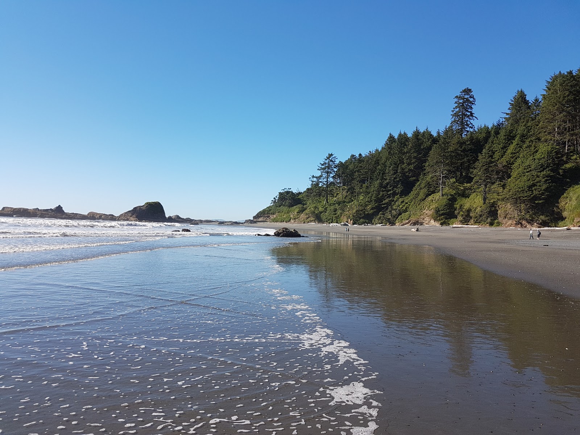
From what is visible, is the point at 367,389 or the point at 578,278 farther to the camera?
the point at 578,278

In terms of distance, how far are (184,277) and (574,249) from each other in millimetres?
25649

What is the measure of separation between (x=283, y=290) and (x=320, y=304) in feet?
7.41

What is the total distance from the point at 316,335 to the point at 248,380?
7.82 ft

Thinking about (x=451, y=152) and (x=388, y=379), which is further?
(x=451, y=152)

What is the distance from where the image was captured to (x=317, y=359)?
18.2ft

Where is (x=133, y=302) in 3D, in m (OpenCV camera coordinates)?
(-4.58, 2.49, 9.32)

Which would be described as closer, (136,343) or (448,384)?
(448,384)

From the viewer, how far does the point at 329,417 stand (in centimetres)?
380

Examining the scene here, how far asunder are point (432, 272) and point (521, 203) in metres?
43.4

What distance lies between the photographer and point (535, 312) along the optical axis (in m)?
8.30

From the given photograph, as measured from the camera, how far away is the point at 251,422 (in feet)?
12.0

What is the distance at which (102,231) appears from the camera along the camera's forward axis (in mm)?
47844

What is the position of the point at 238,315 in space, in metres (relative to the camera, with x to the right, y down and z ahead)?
(-1.33, 2.55, 8.30)

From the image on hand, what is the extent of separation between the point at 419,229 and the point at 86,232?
185 ft

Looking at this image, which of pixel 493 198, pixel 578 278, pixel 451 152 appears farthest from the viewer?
pixel 451 152

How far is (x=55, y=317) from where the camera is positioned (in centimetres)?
777

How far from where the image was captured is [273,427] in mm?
3555

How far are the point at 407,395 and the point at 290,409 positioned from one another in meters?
1.60

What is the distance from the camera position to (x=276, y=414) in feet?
12.5

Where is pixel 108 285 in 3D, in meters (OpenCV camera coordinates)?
(-6.60, 2.47, 11.62)

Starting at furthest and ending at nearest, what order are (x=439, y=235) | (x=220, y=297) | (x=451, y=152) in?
1. (x=451, y=152)
2. (x=439, y=235)
3. (x=220, y=297)

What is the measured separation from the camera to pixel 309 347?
20.0 feet
